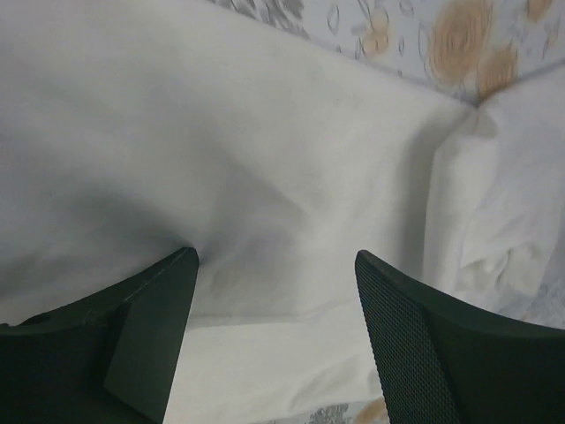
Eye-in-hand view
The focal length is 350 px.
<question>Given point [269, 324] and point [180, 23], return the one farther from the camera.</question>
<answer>Point [269, 324]</answer>
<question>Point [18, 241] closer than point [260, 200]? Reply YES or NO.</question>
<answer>YES</answer>
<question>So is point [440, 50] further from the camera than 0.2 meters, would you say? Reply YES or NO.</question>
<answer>NO</answer>
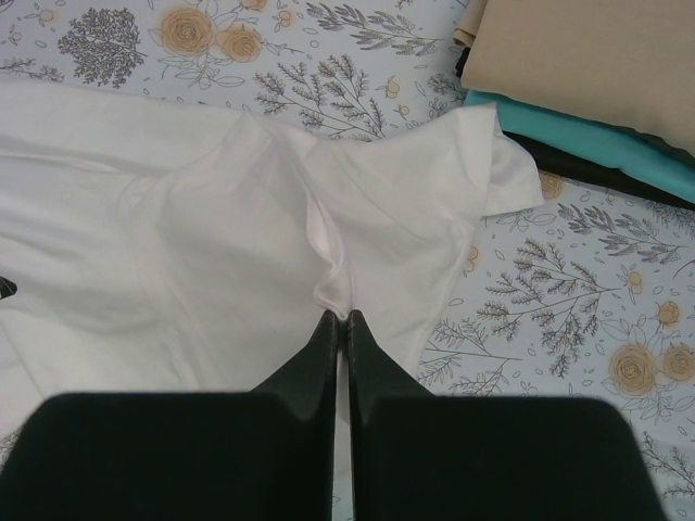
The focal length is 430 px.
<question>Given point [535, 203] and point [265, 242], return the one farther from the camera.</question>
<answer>Point [535, 203]</answer>
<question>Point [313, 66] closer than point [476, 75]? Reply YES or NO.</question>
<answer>NO</answer>
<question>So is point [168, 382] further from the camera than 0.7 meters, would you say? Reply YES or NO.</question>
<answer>NO</answer>
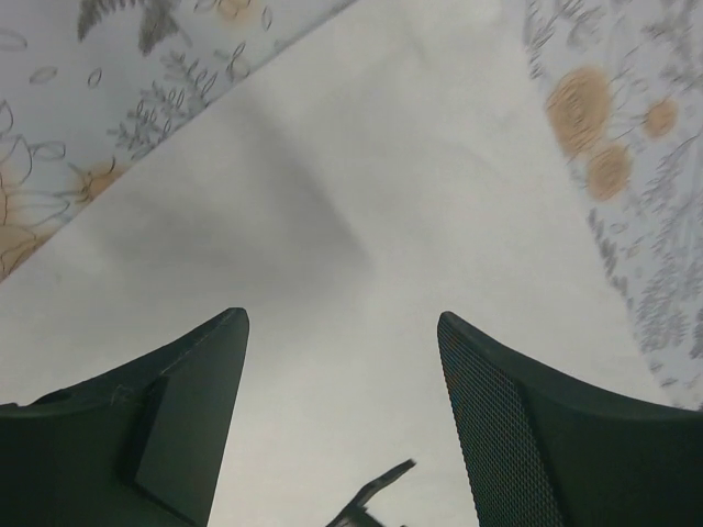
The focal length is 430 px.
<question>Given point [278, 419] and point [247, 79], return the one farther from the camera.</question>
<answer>Point [278, 419]</answer>
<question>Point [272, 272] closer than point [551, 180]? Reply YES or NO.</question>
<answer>YES</answer>
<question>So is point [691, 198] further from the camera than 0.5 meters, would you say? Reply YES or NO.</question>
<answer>NO</answer>
